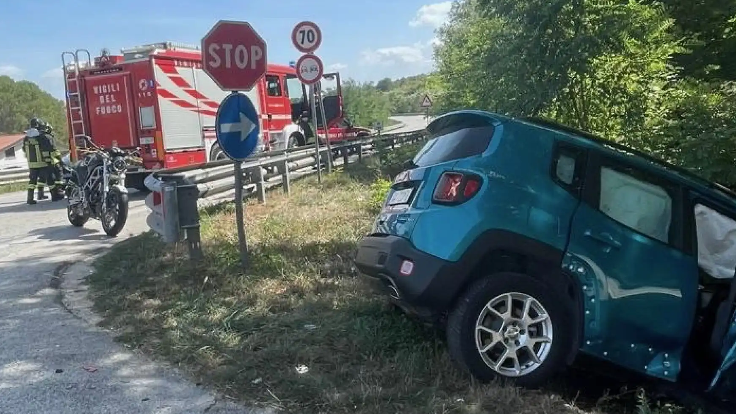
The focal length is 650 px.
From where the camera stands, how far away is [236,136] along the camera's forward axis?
6219 mm

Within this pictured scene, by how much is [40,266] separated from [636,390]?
20.7 ft

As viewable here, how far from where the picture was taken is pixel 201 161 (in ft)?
49.0

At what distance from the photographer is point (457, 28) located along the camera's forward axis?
30830mm

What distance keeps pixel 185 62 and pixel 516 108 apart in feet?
29.9

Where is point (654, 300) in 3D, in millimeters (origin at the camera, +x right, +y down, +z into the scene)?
(1700, 553, 3881)

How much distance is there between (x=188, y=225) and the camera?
6340mm

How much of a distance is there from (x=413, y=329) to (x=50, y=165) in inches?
452

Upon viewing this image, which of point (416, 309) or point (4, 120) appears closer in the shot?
point (416, 309)

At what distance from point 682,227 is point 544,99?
3966mm

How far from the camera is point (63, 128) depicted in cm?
6471

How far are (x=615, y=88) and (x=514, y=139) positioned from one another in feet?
15.9

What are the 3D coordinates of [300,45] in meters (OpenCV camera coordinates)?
(-1.23, -2.92, 11.84)

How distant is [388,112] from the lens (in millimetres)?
61338

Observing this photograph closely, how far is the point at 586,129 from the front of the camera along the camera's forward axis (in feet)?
28.0

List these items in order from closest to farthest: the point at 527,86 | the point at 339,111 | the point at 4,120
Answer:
the point at 527,86
the point at 339,111
the point at 4,120

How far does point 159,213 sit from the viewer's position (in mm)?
6667

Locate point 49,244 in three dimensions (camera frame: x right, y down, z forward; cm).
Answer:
(-424, 50, 868)

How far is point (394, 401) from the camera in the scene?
3.66 meters

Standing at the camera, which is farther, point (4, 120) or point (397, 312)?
point (4, 120)

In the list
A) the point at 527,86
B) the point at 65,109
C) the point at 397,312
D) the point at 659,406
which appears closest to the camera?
the point at 659,406

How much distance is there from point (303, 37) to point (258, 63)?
5751 millimetres
